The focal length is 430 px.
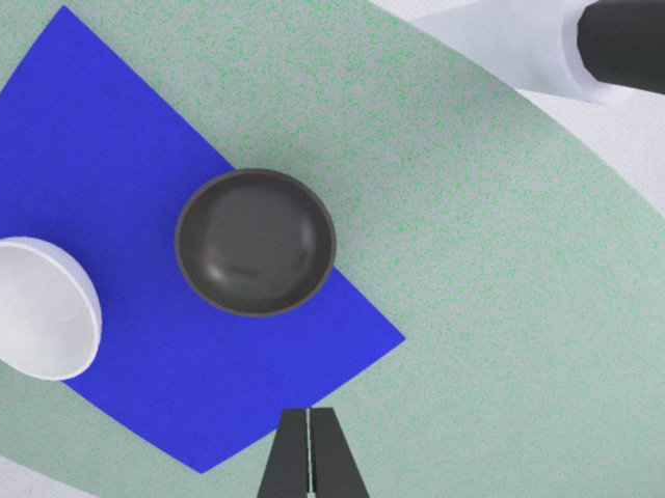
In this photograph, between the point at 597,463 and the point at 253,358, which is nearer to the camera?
the point at 253,358

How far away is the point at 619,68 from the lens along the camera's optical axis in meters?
0.200

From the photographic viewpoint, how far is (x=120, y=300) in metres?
0.283

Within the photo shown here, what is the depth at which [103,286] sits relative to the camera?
0.911 ft

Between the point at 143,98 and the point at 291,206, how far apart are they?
11.4cm

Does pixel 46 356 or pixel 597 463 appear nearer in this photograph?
pixel 46 356

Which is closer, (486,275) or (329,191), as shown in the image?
(329,191)

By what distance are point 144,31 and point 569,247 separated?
0.343 m

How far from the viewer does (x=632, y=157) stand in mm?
1310

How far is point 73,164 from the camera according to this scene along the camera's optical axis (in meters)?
0.240

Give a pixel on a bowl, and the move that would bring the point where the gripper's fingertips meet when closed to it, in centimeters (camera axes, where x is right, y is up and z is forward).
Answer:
[255, 243], offset (-4.2, 5.6, 14.3)

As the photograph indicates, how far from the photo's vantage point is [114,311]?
0.287m

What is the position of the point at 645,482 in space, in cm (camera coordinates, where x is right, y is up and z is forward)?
(57.2, -41.1, 55.2)

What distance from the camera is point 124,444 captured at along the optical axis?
1.147ft

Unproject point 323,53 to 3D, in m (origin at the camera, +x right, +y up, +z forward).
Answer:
(-0.004, 0.116, 0.238)

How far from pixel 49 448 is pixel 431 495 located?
1.394 feet

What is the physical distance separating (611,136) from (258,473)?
1.509 meters

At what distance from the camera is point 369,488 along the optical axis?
411mm
